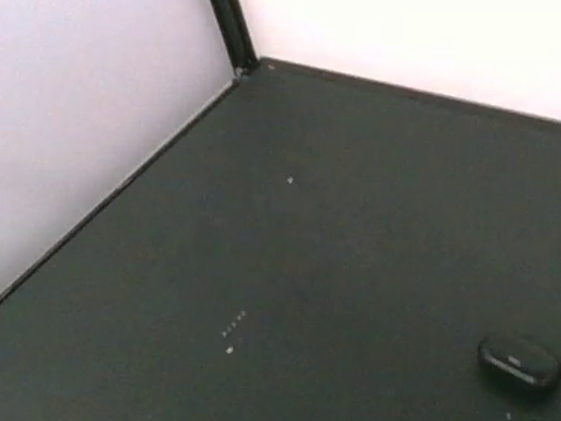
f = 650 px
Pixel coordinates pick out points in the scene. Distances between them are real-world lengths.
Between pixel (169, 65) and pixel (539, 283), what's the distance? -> ~22.5 inches.
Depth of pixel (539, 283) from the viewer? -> ~22.3 inches.
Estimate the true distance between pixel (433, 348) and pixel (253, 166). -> ~13.1 inches.
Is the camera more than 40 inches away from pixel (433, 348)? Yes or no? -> No.
